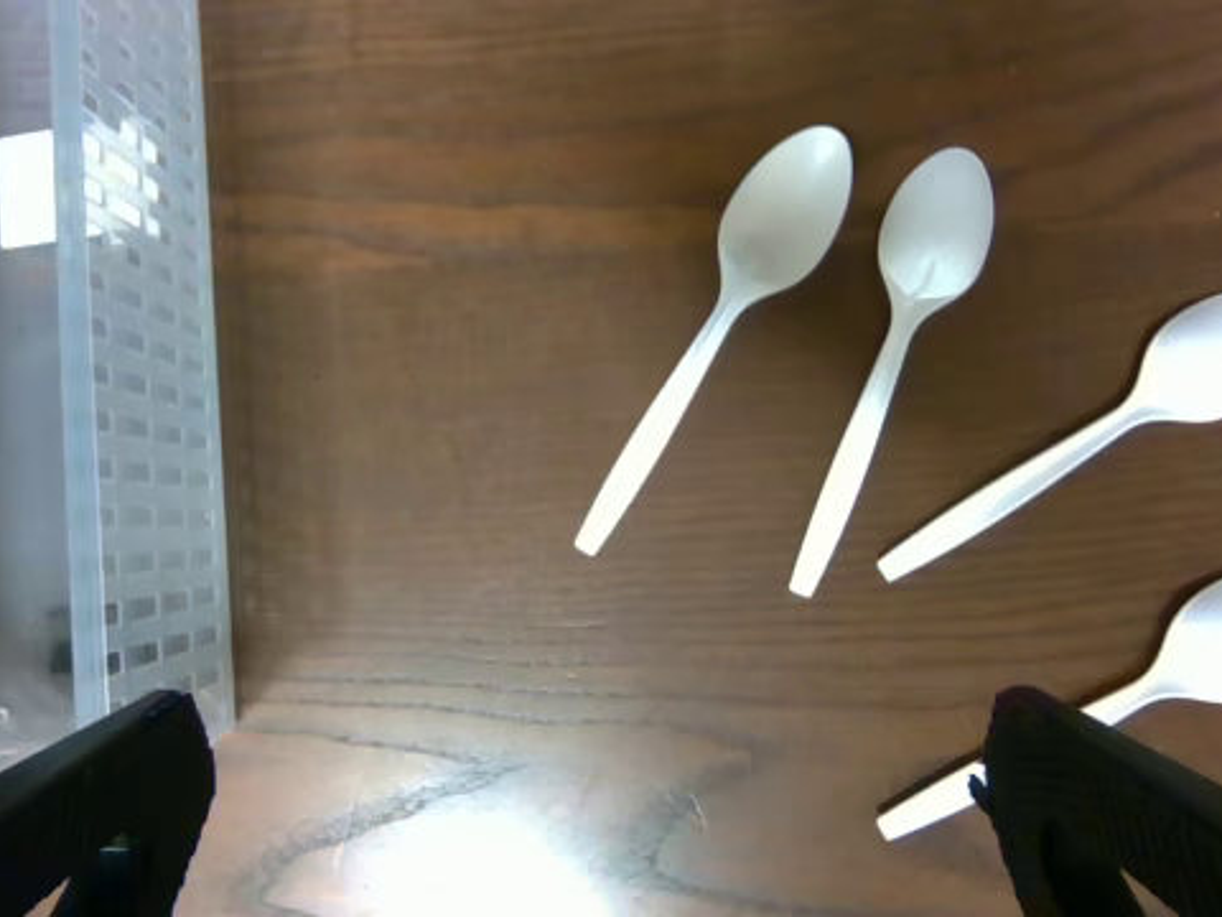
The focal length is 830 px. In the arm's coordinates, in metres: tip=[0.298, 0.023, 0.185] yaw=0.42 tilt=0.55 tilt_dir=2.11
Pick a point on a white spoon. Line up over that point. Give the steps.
White spoon: pixel (782, 215)
Spot straight below the gripper: (625, 619)
Error right in the picture ≈ 0.055 m
Error up in the picture ≈ 0.138 m
Picture right, in the arm's axes = (cos(yaw), sin(yaw)) = (cos(0.42), sin(0.42)) = (0.913, 0.408)
Picture up, in the arm's axes = (-sin(yaw), cos(yaw)) = (-0.408, 0.913)
Move = error right × picture right + error up × picture up = 0.055 × (0.913, 0.408) + 0.138 × (-0.408, 0.913) = (-0.006, 0.148) m
Target = tip + move = (0.298, 0.023) + (-0.006, 0.148) = (0.292, 0.171) m
Distance to move = √((-0.006)² + 0.148²) = 0.148 m
Lined up already (within 0.02 m)? 0.148 ≥ 0.02, so no
